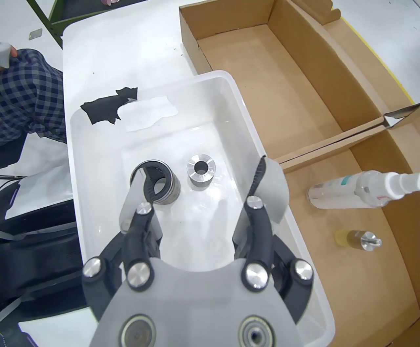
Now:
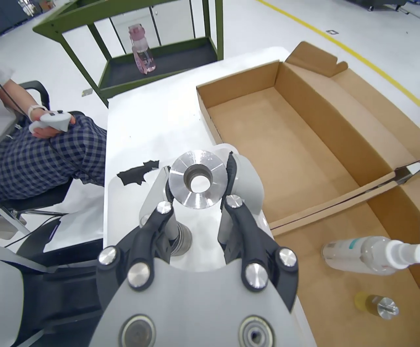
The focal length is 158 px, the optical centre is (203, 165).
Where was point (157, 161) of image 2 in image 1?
[135, 89]
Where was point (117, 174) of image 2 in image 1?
[81, 106]
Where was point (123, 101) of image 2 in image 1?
[82, 31]
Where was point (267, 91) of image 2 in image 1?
[259, 29]
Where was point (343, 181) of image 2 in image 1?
[329, 127]
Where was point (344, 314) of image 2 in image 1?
[326, 247]
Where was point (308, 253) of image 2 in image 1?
[295, 194]
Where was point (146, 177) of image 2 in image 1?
[120, 113]
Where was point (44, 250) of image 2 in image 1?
[5, 217]
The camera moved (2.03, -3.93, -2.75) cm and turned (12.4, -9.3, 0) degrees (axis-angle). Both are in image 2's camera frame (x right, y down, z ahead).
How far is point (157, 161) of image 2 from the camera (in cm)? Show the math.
Match in image 1: (135, 89)
Lens distortion: small
Without the rotation = (135, 89) rotated by (-12.4, 9.3, 0) degrees = (167, 130)
Shift in y = 130 - 161 = -31 px
Pixels from centre = 130 - 165 = -35 px
Depth = (focal length * move down - pixels from centre * move ahead) / shift = (158 * (-3.93) - (-35) * (-2.75)) / (-31) = (-620.94 - 96.25) / (-31) = -717.19 / (-31) = 23.1 cm
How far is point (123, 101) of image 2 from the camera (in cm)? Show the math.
Match in image 1: (82, 31)
Lens distortion: too large to triangulate
Depth ~ 48.9 cm
